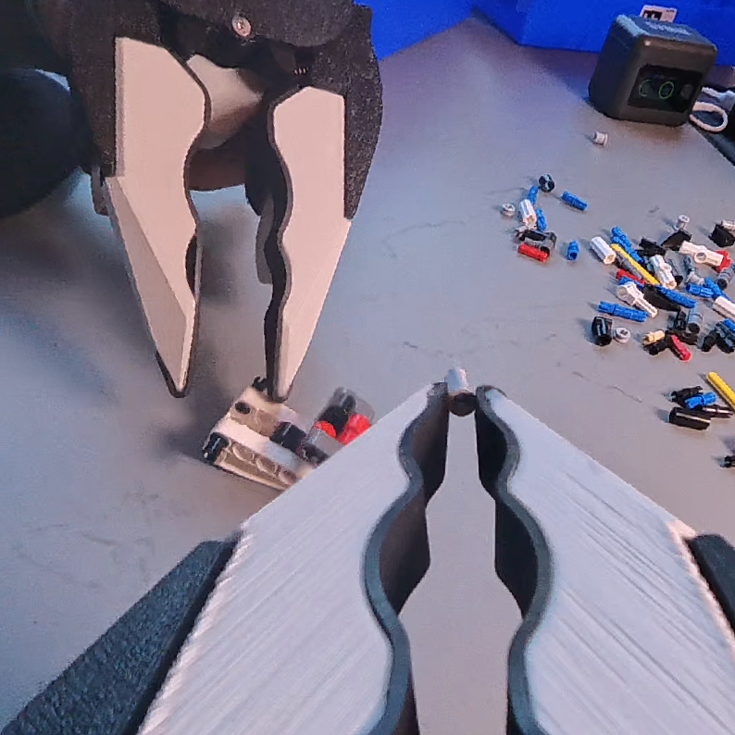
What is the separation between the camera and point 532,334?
339 mm

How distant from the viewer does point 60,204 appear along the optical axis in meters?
0.353

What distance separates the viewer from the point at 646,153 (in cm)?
53.1

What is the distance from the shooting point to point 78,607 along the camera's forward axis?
0.206 metres

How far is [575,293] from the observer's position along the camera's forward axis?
37.3 cm

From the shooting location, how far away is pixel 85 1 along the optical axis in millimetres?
243

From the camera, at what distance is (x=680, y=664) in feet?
0.232

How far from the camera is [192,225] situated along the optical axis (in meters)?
0.243

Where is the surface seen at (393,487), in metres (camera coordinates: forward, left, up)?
(0.104, -0.005, -0.018)

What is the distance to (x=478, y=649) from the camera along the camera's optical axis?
0.210 meters
